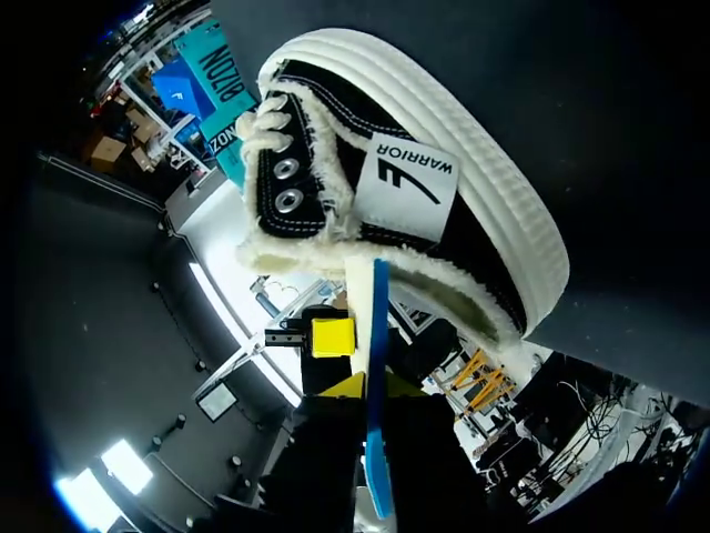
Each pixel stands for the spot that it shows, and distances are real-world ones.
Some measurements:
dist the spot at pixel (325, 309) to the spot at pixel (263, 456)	3.80 meters.
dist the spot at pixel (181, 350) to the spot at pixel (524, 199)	3.88 meters.
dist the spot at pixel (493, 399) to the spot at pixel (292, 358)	2.77 meters.
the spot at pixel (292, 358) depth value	2.92 meters.
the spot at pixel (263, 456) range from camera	2.53 meters.
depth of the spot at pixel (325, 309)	0.24 meters.
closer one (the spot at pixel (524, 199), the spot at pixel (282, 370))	The spot at pixel (524, 199).
